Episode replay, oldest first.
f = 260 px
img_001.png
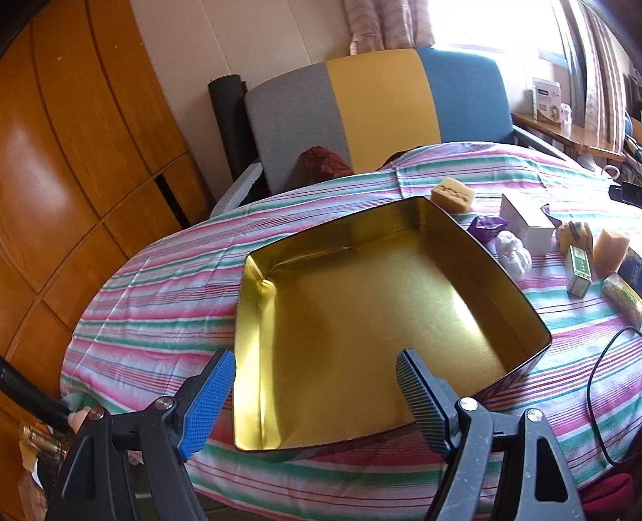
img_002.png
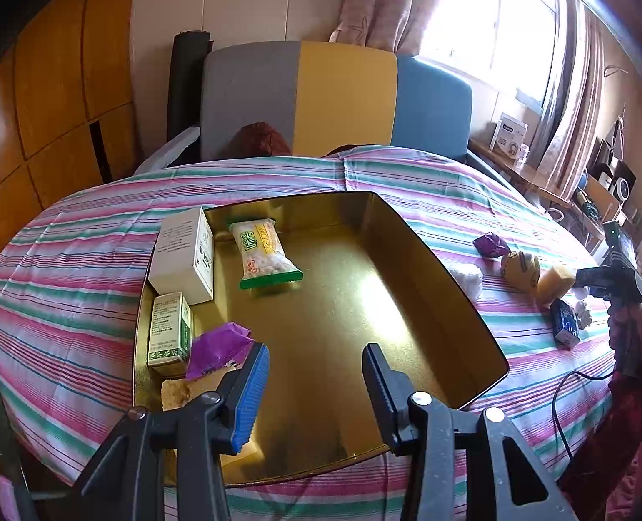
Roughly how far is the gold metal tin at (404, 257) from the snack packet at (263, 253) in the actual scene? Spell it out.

one hundred sixty-two millimetres

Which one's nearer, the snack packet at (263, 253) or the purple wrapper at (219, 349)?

the purple wrapper

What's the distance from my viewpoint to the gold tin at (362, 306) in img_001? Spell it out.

three hundred millimetres

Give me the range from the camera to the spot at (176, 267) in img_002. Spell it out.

two hundred five millimetres

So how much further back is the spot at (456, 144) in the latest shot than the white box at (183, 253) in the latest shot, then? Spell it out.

seven hundred eighteen millimetres

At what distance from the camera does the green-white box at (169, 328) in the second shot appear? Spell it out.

one hundred eighty-four millimetres

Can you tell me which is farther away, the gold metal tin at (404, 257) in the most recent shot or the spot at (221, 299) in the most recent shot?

the gold metal tin at (404, 257) in the most recent shot

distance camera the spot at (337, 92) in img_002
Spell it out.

eight hundred twenty-two millimetres

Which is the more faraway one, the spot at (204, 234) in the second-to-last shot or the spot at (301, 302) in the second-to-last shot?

the spot at (204, 234) in the second-to-last shot

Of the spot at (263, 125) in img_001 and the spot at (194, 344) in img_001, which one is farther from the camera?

the spot at (263, 125) in img_001

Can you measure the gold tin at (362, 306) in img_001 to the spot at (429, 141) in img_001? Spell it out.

eight hundred ninety millimetres

